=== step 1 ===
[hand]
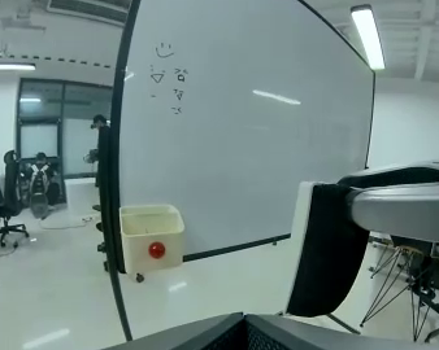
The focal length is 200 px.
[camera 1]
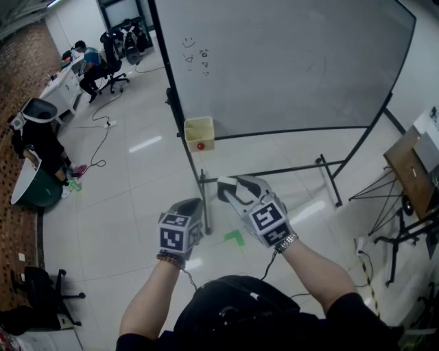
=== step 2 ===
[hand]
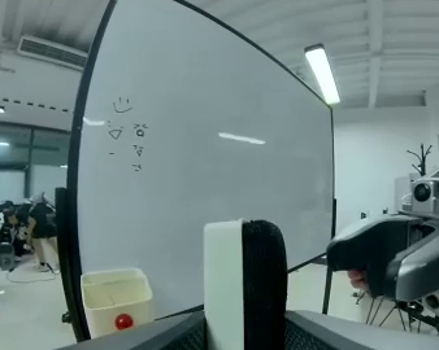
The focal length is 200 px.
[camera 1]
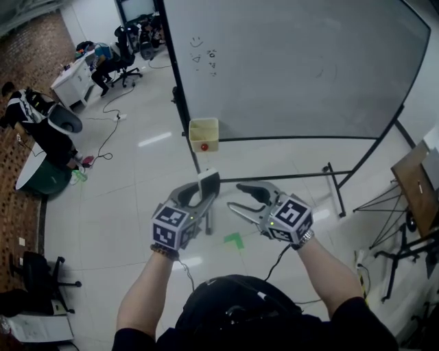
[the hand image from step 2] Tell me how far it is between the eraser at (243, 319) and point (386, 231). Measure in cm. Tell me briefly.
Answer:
Best guess: 15.0 cm.
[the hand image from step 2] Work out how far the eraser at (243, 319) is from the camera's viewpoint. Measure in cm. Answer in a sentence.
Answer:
I'd say 8.1 cm.
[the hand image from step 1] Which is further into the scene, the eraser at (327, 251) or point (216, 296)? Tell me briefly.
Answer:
Looks like point (216, 296).
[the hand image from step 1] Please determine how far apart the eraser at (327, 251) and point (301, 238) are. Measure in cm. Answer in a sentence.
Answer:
My estimate is 2.1 cm.
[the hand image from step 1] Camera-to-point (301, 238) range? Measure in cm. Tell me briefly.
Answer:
11.7 cm or so.
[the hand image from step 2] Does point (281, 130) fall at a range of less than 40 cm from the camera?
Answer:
No.
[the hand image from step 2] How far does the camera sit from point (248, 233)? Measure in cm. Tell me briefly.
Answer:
About 9.3 cm from the camera.
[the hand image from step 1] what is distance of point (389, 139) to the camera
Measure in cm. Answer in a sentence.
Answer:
It's roughly 244.4 cm from the lens.
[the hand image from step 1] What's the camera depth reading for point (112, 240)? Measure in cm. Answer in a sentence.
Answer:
It's about 38.6 cm away.
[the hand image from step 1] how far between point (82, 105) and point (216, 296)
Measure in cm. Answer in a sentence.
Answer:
It comes to 458.1 cm.
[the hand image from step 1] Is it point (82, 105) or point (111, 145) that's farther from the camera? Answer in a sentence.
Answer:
Point (82, 105) is deeper.
